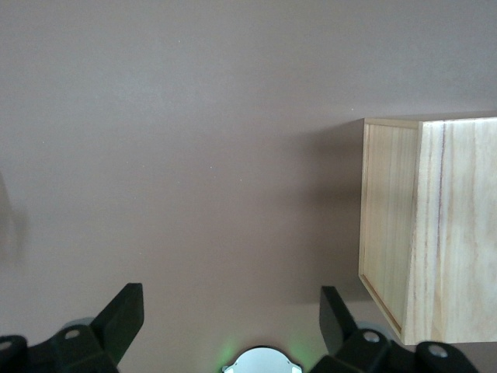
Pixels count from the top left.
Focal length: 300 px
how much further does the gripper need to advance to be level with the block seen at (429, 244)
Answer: approximately 10.2 in
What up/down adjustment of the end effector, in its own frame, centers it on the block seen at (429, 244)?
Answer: 1.5 in down
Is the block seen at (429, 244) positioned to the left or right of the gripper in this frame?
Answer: right
